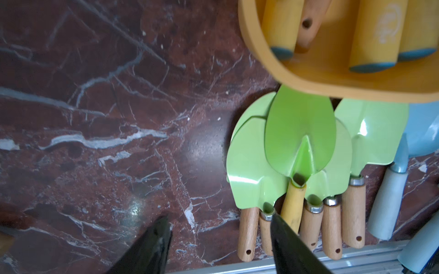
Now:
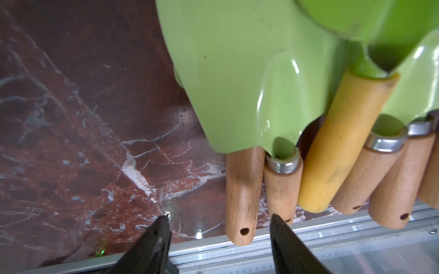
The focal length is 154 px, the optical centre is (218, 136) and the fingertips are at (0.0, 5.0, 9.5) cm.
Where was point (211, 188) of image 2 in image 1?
[228, 226]
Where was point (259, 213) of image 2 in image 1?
[256, 247]
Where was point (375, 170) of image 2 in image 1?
[313, 221]
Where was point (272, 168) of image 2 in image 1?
[263, 217]
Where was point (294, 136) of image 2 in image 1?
[272, 202]
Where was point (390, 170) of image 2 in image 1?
[322, 222]
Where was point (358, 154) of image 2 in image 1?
[301, 213]
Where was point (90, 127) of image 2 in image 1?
[179, 190]
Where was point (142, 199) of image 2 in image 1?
[187, 230]
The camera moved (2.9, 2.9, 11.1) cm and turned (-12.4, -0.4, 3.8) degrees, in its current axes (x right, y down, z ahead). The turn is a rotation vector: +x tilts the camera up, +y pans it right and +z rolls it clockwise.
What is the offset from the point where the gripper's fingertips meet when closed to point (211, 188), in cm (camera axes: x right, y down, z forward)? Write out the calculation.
Match in image 1: (228, 226)
Lens distortion: small
Corrected for the turn = (228, 226) rotated by (12.4, 0.4, -3.8) degrees = (232, 185)
Disparity in x = 232 - 211 = 21 px
Pixels from centre = 232 - 218 = 14 px
Depth = (focal length * move right - pixels from centre * move ahead) / disparity = (154 * 2.9 - 14 * 11.1) / 21 = (446.6 - 155.4) / 21 = 291.2 / 21 = 13.9 cm
Right of the camera ~ -0.7 cm
Down from the camera ~ 4.4 cm
From the fingertips = (right, down, depth) - fingertips = (-0.7, 4.4, 13.9) - (0.0, 5.0, 9.5) = (-0.7, -0.6, 4.4) cm
Would the fingertips close on that exact spot? no
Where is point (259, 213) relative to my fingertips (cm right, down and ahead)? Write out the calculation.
Match in image 1: (256, 247)
Lens distortion: small, but non-square pixels can throw off triangulation
Depth by eye ~ 16.1 cm
Right of the camera ~ 4.3 cm
Down from the camera ~ 7.6 cm
From the fingertips = (right, down, depth) - fingertips = (4.3, 7.6, 16.1) - (0.0, 5.0, 9.5) = (4.3, 2.6, 6.6) cm
Would the fingertips close on that exact spot? no
